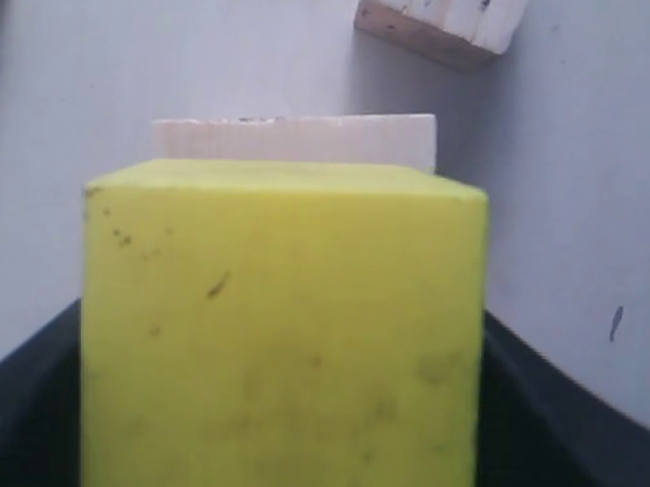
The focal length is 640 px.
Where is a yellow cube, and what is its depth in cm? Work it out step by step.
Location: (280, 333)
Endpoints: (83, 337), (480, 337)
Size in the image = 480 - 83 = 397 px
Real size ≈ 5.5 cm
Depth = focal length · real size / size in the image = 640 · 5.5 / 397 = 8.9 cm
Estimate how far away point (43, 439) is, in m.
0.09
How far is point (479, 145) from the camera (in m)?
0.25
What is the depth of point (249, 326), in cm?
8.7
